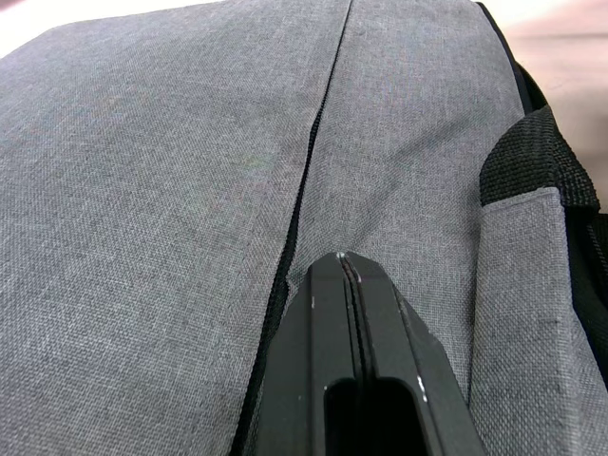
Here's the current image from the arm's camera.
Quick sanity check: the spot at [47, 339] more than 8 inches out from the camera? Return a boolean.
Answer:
False
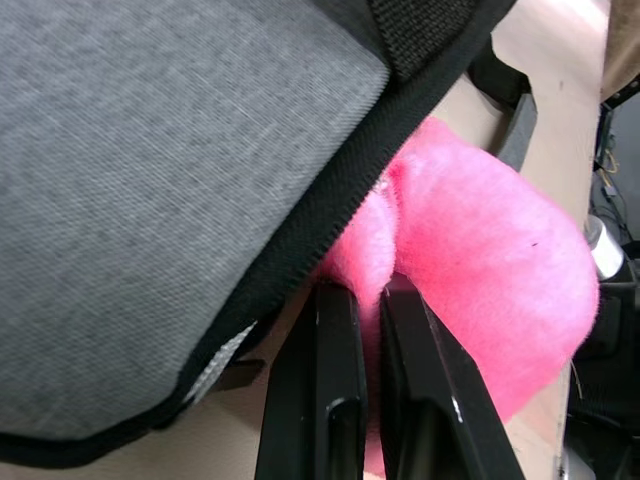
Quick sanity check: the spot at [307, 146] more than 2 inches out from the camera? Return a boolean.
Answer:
True
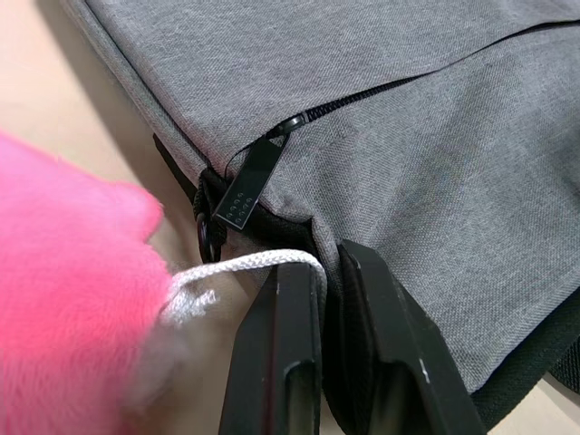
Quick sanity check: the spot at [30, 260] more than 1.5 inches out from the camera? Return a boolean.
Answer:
True
